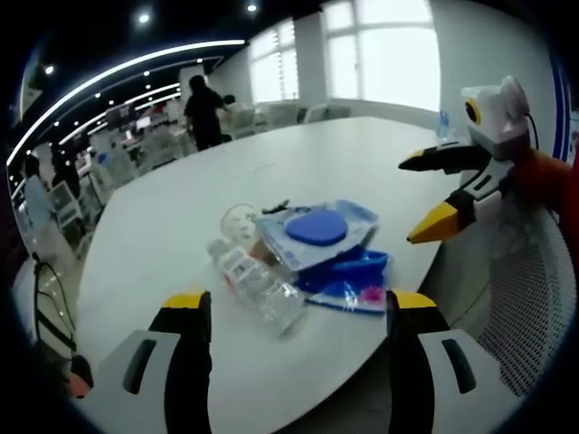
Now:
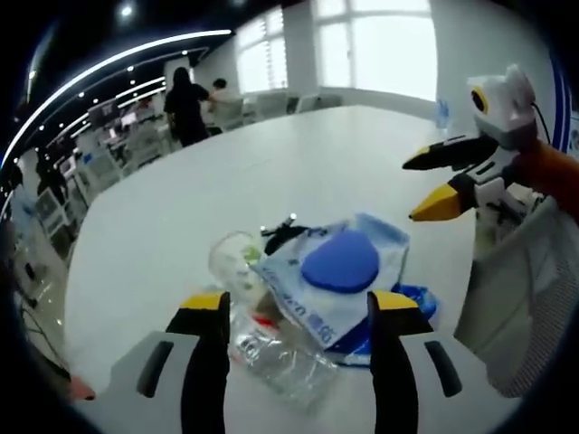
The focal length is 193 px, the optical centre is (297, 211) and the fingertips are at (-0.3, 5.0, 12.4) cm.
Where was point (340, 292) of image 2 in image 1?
[311, 244]
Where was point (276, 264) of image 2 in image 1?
[267, 222]
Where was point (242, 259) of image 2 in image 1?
[244, 219]
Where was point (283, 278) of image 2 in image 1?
[271, 230]
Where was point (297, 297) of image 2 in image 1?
[279, 240]
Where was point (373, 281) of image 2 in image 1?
[339, 241]
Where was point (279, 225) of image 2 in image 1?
[275, 206]
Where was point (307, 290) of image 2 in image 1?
[287, 239]
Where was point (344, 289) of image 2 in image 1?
[314, 242]
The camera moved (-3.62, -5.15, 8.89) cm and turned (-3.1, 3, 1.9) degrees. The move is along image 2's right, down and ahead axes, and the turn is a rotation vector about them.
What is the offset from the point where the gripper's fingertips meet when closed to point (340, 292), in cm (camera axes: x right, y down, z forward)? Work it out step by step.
In image 1: (311, 244)
Lens distortion: too large to triangulate
Depth by eye ~ 17.9 cm
Right of the camera ~ 4.4 cm
Down from the camera ~ 8.1 cm
From the fingertips = (right, down, depth) - fingertips = (4.4, 8.1, 17.9) - (-0.3, 5.0, 12.4) = (4.7, 3.1, 5.5) cm
Between the fingers? no
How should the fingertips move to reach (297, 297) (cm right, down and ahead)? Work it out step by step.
In image 1: (279, 240)
Lens distortion: too large to triangulate
Depth by eye ~ 16.1 cm
Right of the camera ~ 0.0 cm
Down from the camera ~ 7.7 cm
From the fingertips = (right, down, depth) - fingertips = (0.0, 7.7, 16.1) - (-0.3, 5.0, 12.4) = (0.3, 2.7, 3.7) cm
Between the fingers? no
